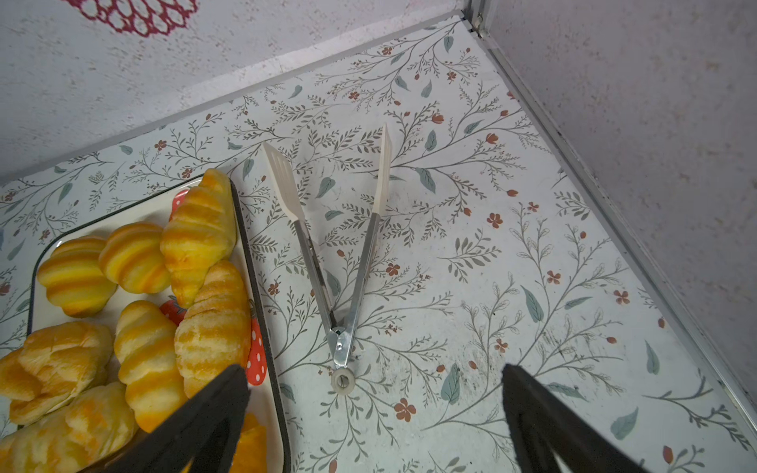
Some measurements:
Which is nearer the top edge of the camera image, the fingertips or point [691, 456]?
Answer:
The fingertips
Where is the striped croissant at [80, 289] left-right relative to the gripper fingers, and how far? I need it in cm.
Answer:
32.8 cm to the left
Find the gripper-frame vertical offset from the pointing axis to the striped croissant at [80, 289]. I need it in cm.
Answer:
10.1 cm down
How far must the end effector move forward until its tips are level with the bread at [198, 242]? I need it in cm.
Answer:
Around 18.3 cm
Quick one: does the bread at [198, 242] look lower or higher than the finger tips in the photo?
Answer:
Higher
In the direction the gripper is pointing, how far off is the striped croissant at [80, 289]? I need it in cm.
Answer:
Around 17.6 cm
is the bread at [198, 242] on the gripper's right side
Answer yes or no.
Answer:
No
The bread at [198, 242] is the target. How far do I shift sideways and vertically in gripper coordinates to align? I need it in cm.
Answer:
18.4 cm to the left, then 4.8 cm down
